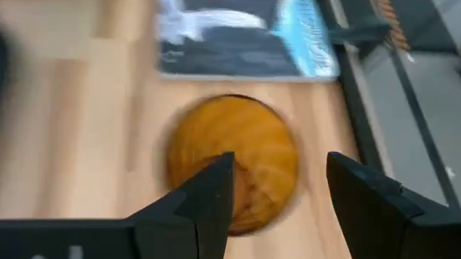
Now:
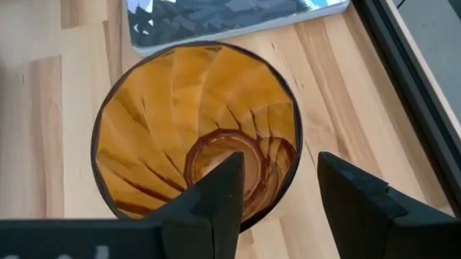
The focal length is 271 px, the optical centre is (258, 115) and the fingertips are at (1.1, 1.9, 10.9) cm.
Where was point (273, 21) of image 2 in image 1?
[274, 77]
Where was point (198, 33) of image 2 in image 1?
[214, 72]
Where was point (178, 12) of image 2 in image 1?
[200, 50]
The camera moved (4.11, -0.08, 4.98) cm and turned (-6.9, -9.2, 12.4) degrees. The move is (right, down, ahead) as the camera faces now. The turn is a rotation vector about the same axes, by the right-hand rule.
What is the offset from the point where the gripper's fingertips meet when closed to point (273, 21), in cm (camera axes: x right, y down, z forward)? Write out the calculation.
Match in image 1: (274, 77)
Lens distortion: small
Without the rotation = (274, 77) rotated by (6.9, 9.2, -12.4) degrees = (306, 34)
Parallax in x = 306 − 273 = 33 px
Pixels from centre = 306 − 258 = 48 px
Depth = (focal length × move right − pixels from centre × move ahead) ÷ parallax = (271 × 4.11 − 48 × 4.98) ÷ 33 = (1113.81 − 239.04) ÷ 33 = 874.77 ÷ 33 = 26.5 cm
Right of the camera = (x − centre x) × depth ÷ focal length = (273 − 258) × 26.5 ÷ 271 = 1.5 cm
Down from the camera = (y − centre y) × depth ÷ focal length = (21 − 115) × 26.5 ÷ 271 = -9.2 cm
From the fingertips = (right, down, depth) − fingertips = (1.5, -9.2, 26.5) − (1.1, 1.9, 10.9) = (0.4, -11.1, 15.6) cm
Between the fingers? no
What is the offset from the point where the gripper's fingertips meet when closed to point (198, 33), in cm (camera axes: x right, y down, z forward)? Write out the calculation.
Match in image 1: (214, 72)
Lens distortion: small
Without the rotation = (214, 72) rotated by (6.9, 9.2, -12.4) degrees = (245, 45)
Parallax in x = 245 − 198 = 47 px
Pixels from centre = 245 − 258 = -13 px
Depth = (focal length × move right − pixels from centre × move ahead) ÷ parallax = (271 × 4.11 − (-13) × 4.98) ÷ 47 = (1113.81 − (-64.74)) ÷ 47 = 1178.55 ÷ 47 = 25.1 cm
Right of the camera = (x − centre x) × depth ÷ focal length = (198 − 258) × 25.1 ÷ 271 = -5.6 cm
Down from the camera = (y − centre y) × depth ÷ focal length = (33 − 115) × 25.1 ÷ 271 = -7.6 cm
From the fingertips = (right, down, depth) − fingertips = (-5.6, -7.6, 25.1) − (1.1, 1.9, 10.9) = (-6.7, -9.5, 14.2) cm
Between the fingers? no
